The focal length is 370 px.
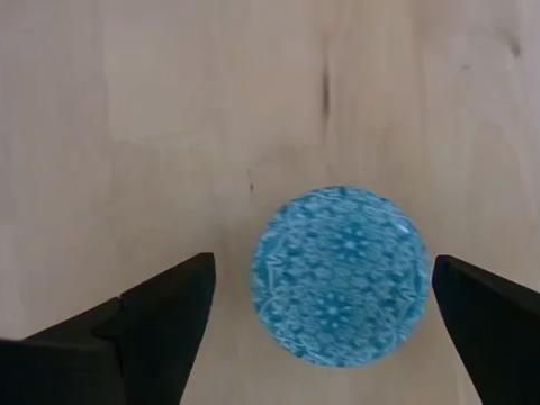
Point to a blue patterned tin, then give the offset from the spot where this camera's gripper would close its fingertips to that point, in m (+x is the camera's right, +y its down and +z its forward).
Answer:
(339,273), offset (0.009, 0.005, 0.019)

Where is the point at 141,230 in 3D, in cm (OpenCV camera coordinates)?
(-5.9, 1.3, 17.2)

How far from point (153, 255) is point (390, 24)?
0.156 metres

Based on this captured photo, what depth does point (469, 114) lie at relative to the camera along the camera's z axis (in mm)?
167

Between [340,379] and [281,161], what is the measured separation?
0.343 feet

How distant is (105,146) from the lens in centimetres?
17.4

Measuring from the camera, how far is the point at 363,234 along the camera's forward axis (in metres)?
0.128

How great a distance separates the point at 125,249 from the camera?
172 mm

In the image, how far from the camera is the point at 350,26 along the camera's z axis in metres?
0.171

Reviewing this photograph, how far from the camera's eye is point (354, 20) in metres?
0.171

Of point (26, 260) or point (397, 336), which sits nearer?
point (397, 336)

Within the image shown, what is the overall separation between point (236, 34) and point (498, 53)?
0.125 metres

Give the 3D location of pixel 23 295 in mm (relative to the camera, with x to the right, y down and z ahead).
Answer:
(-114, 43, 173)

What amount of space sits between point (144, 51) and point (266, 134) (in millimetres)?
70

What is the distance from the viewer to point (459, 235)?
165 mm

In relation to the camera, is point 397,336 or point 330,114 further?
point 330,114

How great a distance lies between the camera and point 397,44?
170mm

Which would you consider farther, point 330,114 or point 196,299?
point 330,114
